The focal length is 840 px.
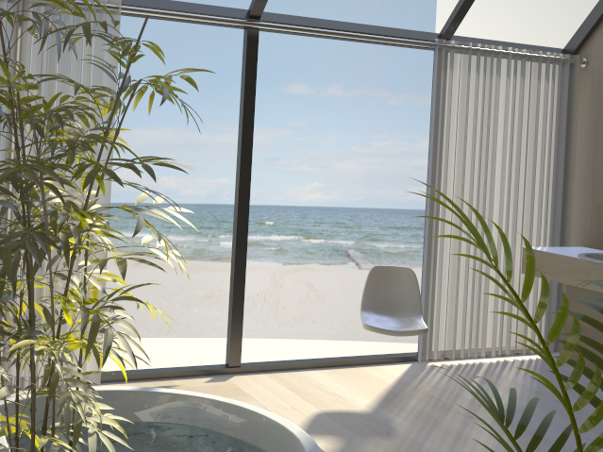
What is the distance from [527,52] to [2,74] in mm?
3454

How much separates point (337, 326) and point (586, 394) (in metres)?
15.0

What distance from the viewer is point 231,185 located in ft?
50.9

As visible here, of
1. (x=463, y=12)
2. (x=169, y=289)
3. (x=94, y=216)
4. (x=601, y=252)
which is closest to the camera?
(x=94, y=216)

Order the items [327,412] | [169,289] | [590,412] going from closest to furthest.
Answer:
[327,412], [590,412], [169,289]

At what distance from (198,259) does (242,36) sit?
4232 millimetres

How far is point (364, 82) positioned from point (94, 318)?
14.4m

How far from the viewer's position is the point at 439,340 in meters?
5.60

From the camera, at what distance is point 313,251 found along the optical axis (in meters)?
16.0

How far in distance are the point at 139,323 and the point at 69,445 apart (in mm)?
13503

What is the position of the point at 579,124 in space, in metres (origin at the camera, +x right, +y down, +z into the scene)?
(1.95, -0.72, 5.95)

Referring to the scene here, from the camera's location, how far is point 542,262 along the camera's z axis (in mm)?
5556

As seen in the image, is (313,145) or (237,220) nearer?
(237,220)

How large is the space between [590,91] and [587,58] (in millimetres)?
236

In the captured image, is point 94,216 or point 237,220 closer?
point 94,216

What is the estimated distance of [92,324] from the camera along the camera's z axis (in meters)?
1.78

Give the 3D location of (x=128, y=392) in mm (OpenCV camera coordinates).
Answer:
(-829, 792, 4064)

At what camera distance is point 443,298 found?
5561mm

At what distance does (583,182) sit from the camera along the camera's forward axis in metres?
5.93

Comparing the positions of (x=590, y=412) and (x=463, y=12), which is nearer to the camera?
(x=590, y=412)

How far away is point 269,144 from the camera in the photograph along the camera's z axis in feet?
51.2

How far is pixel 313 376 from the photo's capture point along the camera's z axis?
513cm

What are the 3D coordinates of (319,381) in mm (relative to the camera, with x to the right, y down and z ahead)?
(100, 902, 5017)
